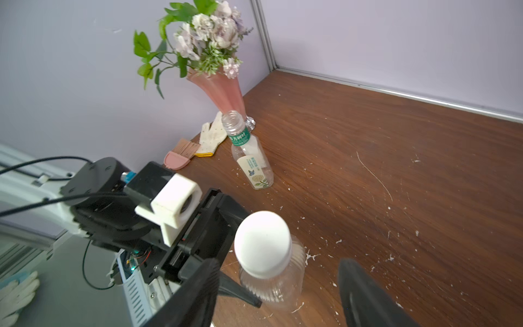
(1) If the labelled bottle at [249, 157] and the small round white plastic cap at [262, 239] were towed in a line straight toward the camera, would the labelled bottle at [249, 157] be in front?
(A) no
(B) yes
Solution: A
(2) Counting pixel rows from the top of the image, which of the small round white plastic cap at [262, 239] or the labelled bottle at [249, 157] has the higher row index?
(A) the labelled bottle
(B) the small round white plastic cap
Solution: B
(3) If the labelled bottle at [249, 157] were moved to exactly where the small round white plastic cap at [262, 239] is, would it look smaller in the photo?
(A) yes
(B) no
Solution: B
